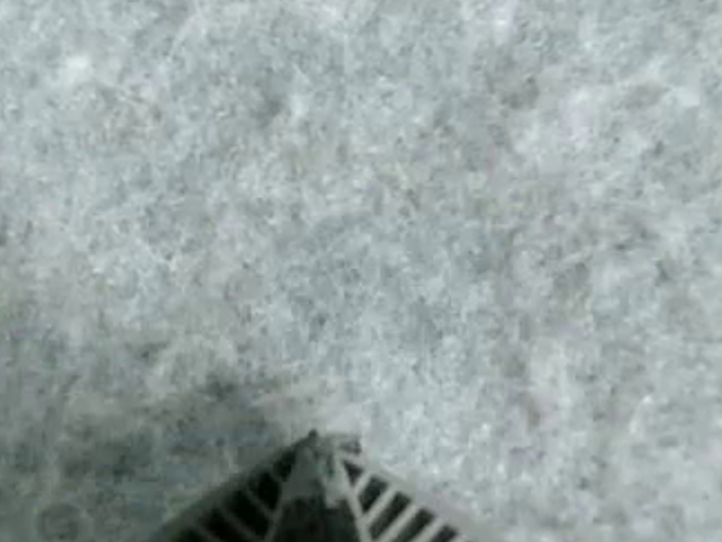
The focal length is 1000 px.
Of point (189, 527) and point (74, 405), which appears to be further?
point (74, 405)

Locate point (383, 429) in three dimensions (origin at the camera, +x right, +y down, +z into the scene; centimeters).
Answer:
(0.3, 2.3, 14.1)

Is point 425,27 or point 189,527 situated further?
point 425,27

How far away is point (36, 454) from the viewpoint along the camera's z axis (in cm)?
14.6

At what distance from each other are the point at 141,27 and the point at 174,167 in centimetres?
2.3

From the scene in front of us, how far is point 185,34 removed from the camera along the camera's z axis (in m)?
0.156

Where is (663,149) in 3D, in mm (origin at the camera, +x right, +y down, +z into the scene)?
(43, -17, 145)

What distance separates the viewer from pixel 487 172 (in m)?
0.147

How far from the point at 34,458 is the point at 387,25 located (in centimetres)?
8.3

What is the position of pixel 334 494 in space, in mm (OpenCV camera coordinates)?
(-3, 27, 118)

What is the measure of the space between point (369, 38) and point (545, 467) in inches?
2.69

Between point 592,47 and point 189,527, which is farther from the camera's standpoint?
point 592,47

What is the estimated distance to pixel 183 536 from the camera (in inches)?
4.28

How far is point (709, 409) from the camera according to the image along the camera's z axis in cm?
13.7

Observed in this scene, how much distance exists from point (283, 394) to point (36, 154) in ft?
0.175

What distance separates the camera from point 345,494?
0.116 metres

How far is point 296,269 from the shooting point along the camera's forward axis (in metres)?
0.147

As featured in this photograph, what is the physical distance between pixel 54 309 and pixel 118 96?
34 millimetres

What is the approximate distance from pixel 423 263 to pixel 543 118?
0.028 metres

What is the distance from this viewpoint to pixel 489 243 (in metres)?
0.145

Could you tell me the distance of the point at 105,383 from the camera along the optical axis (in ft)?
0.482
